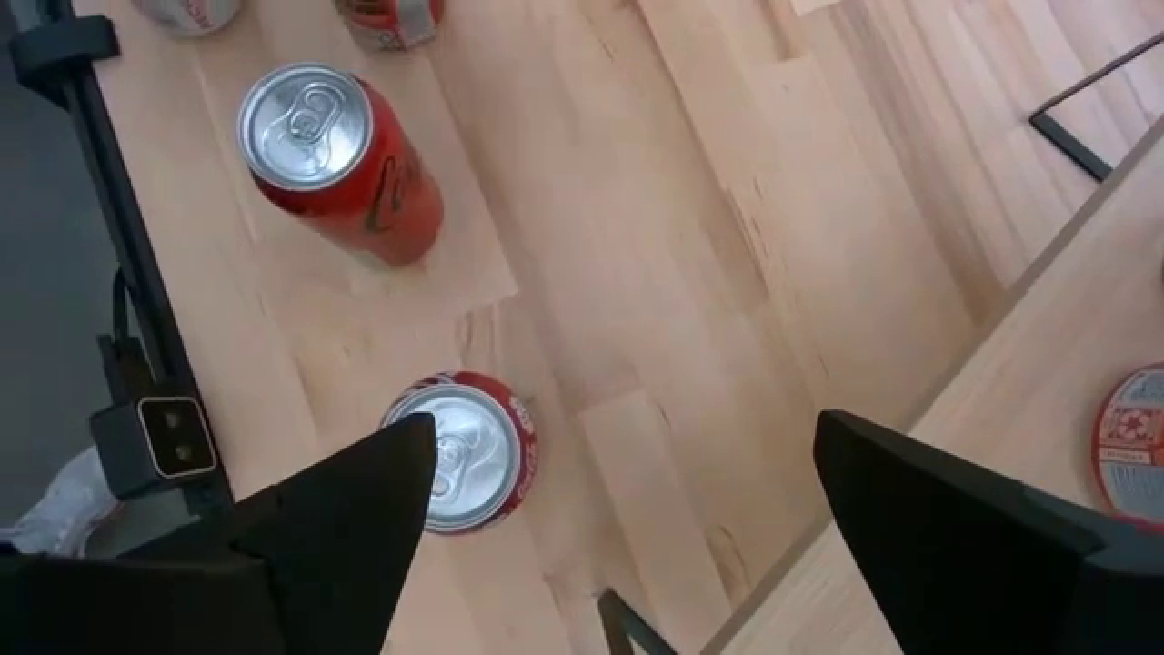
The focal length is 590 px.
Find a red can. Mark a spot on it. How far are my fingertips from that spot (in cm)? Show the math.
Where the fingertips would meet: at (633, 432), depth ≈ 10.9 cm
Red can: at (377, 26), depth ≈ 34.5 cm
Ahead = object depth - fingertip depth = 34.5 - 10.9 = 23.6 cm
Right of the fingertips ≈ -12.8 cm
Down from the fingertips ≈ -19.8 cm
Straight-line distance = √(ahead² + right² + down²) = √(23.6² + (-12.8)² + (-19.8)²) = 33.4 cm
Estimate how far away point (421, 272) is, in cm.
35.3
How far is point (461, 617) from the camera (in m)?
0.329
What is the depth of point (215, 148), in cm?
36.0
